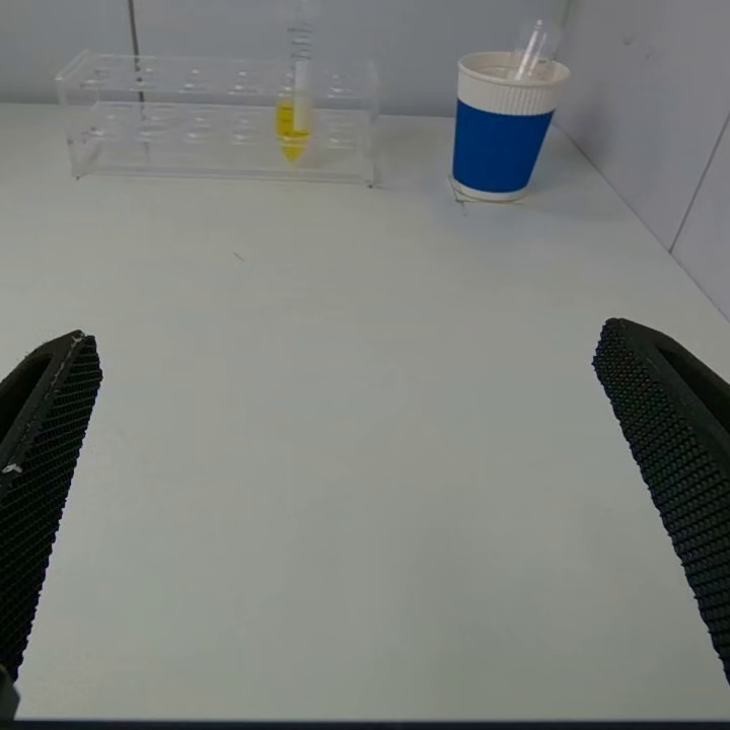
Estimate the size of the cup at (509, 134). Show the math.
Real span ≈ 11.0 cm
Opposite edges: (505, 201), (515, 53)
Apparent span = √((515 - 505)² + (201 - 53)²) = 148 px
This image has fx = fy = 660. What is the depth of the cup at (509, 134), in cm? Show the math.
Depth = focal length · real span / apparent span = 660 · 11.0 / 148 = 49.1 cm
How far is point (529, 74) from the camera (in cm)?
47.8
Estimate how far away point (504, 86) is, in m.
0.442
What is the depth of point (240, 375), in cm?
33.5
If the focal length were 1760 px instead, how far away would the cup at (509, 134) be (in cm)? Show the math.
Depth = focal length · real span / apparent span = 1760 · 11.0 / 148 = 130.8 cm
